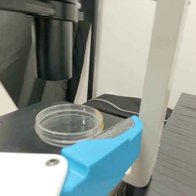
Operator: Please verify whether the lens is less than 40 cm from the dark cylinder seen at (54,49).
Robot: yes
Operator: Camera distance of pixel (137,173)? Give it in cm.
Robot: about 19.8 cm
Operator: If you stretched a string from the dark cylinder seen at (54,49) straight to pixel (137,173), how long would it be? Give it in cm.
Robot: about 16.7 cm
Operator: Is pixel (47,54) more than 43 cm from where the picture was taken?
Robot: no
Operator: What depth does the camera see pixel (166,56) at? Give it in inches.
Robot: about 6.0 in
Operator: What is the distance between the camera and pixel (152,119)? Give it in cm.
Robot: about 17.3 cm
